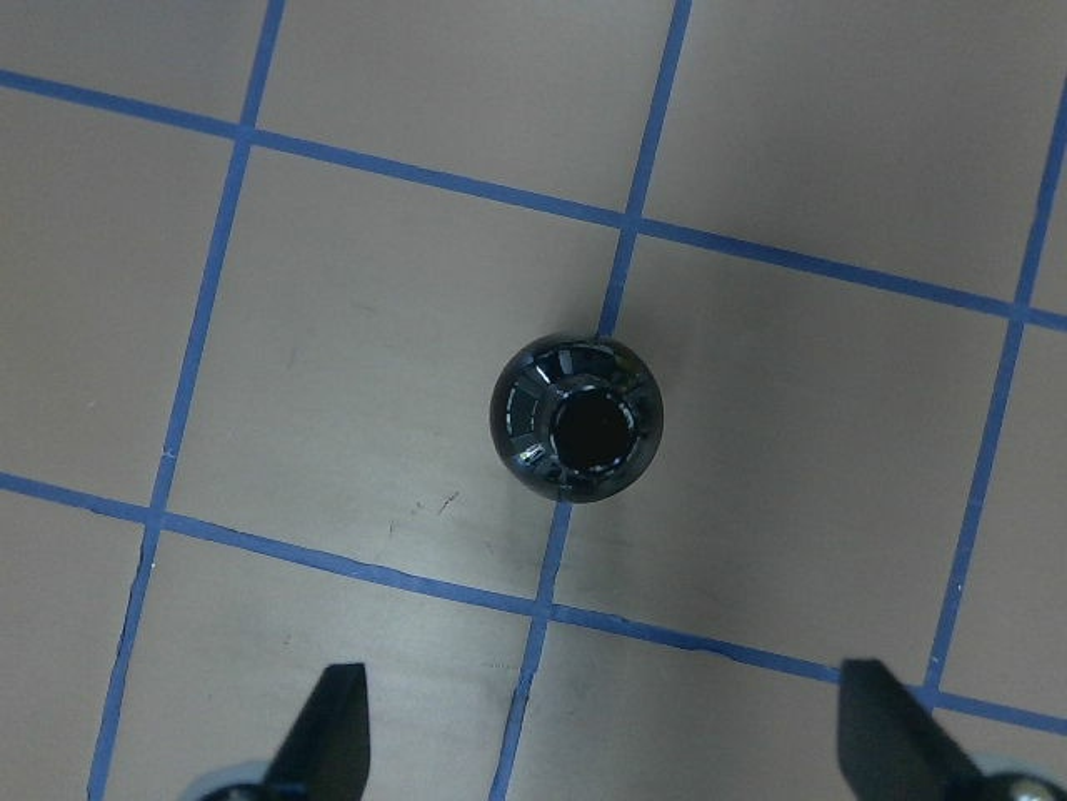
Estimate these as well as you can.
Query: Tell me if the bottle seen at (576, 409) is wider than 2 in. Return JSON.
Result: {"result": true}
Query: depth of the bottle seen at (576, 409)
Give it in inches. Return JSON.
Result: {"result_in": 9}
